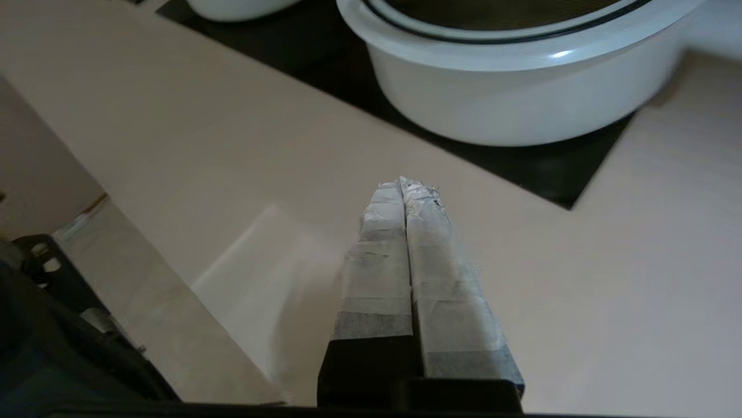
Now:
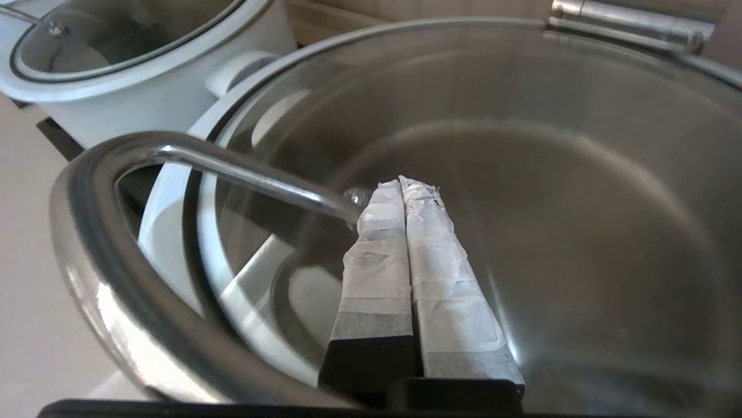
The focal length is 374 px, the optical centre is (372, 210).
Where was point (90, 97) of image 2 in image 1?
out of view
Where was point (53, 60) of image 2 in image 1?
out of view
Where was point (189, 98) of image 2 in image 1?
out of view
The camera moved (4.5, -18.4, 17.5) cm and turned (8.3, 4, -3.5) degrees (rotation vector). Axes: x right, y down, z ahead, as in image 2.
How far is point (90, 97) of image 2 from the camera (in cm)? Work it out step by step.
In image 1: out of view, so can't triangulate
Depth by eye: about 34.6 cm
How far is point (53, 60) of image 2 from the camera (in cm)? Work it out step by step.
In image 1: out of view, so can't triangulate
Depth by eye: about 43.2 cm
